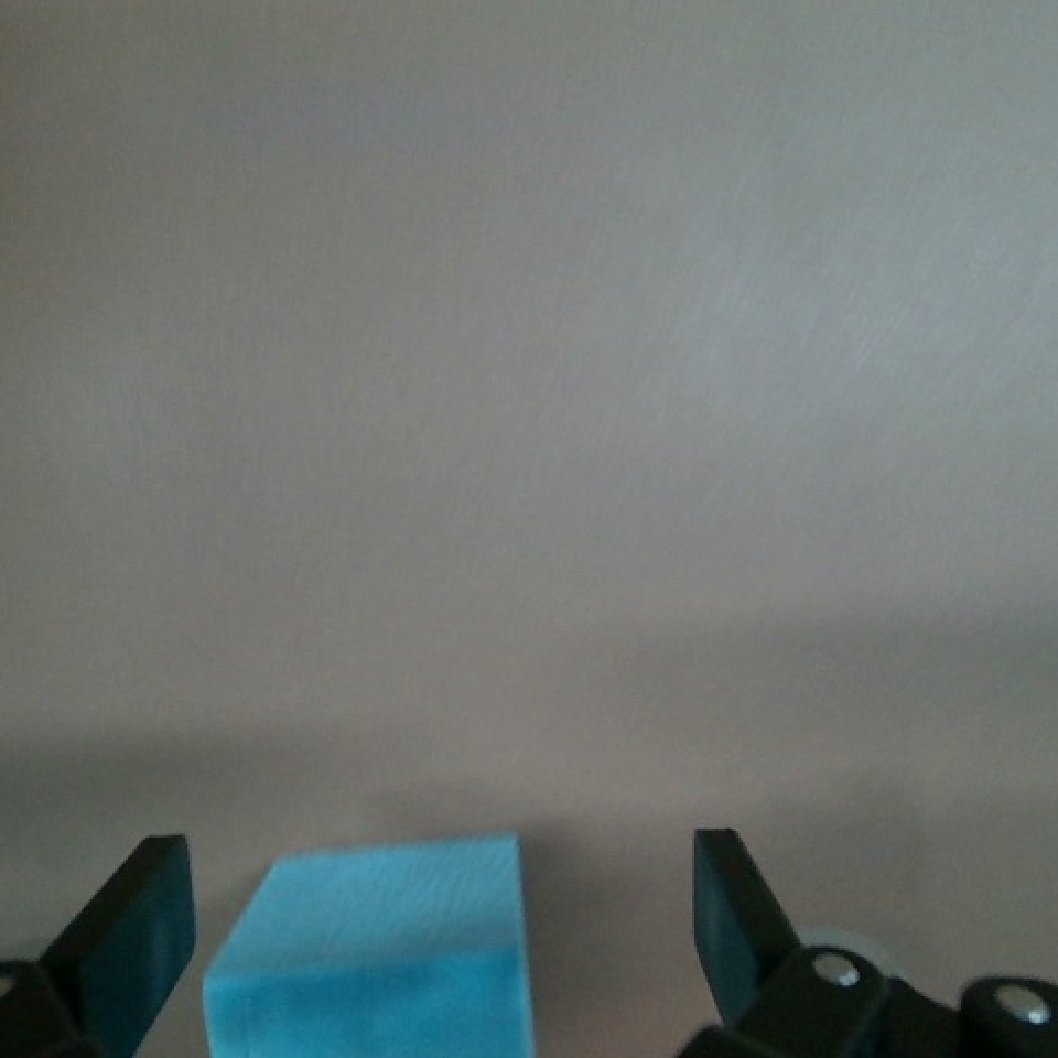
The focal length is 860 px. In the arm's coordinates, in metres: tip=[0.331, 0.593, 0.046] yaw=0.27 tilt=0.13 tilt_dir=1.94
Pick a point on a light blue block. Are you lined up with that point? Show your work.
Light blue block: at (371, 955)
Going straight down, the gripper lands at: (461, 772)
Gap right in the picture ≈ -0.014 m
Gap up in the picture ≈ -0.018 m
Picture right, in the arm's axes = (cos(yaw), sin(yaw)) = (cos(0.27), sin(0.27)) = (0.964, 0.267)
Picture up, in the arm's axes = (-sin(yaw), cos(yaw)) = (-0.267, 0.964)
Move = gap right × picture right + gap up × picture up = -0.014 × (0.964, 0.267) + (-0.018) × (-0.267, 0.964) = (-0.009, -0.021) m
Goal = tip + move = (0.331, 0.593) + (-0.009, -0.021) = (0.322, 0.572) m
Length of the move = √((-0.009)² + (-0.021)²) = 0.023 m
Lined up (within 0.02 m)? 0.023 ≥ 0.02, so no
